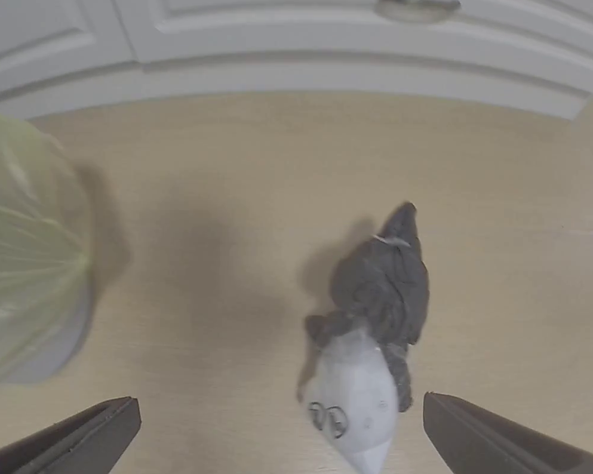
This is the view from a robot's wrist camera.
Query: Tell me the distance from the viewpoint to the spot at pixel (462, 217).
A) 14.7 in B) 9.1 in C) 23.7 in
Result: A) 14.7 in
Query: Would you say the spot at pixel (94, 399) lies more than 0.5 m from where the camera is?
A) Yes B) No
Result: B) No
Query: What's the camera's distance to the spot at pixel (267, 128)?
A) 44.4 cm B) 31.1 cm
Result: A) 44.4 cm
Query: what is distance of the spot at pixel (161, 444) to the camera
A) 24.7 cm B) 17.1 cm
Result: A) 24.7 cm
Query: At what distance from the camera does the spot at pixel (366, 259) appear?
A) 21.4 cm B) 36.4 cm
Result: A) 21.4 cm
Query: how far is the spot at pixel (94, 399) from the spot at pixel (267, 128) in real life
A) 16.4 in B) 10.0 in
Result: A) 16.4 in
